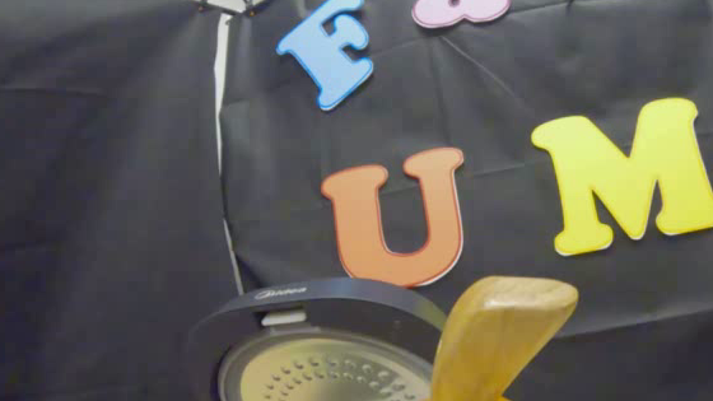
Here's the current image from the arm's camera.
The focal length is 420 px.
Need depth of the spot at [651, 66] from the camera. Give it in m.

0.639 m.

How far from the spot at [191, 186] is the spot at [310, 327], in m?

0.827 m.

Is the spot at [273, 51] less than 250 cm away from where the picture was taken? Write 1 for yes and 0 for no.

1

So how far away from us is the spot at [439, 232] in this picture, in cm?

80.1 cm.

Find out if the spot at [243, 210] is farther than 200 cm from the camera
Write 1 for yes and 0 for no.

0

